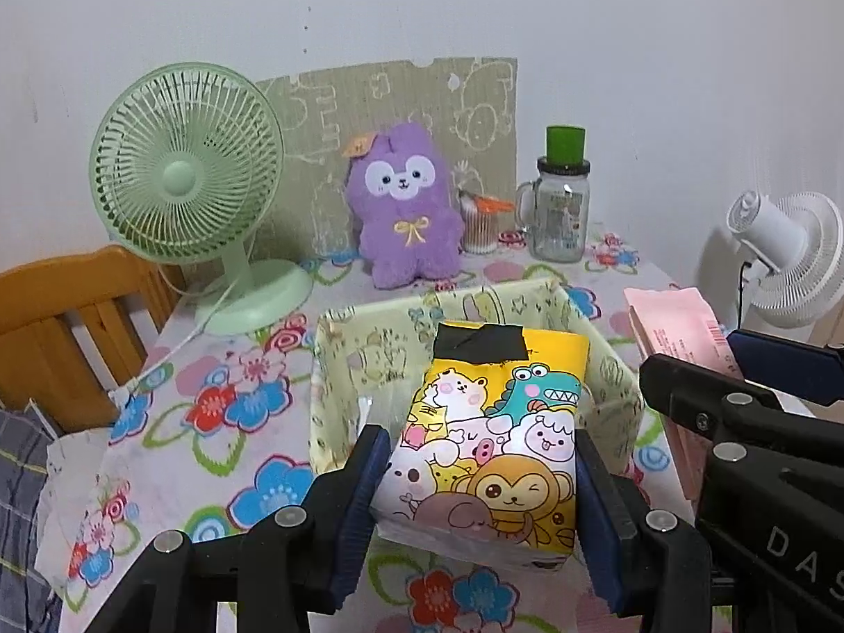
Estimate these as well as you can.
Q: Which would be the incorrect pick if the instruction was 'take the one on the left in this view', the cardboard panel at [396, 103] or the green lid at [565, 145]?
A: the green lid
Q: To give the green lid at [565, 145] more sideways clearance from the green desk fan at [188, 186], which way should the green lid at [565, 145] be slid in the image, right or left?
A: right
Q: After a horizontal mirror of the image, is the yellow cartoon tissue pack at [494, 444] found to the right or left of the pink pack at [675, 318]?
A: right
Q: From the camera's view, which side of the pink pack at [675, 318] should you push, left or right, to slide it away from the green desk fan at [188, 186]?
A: left
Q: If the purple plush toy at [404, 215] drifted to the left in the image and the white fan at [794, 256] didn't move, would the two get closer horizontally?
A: no
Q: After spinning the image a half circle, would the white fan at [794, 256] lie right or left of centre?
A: left
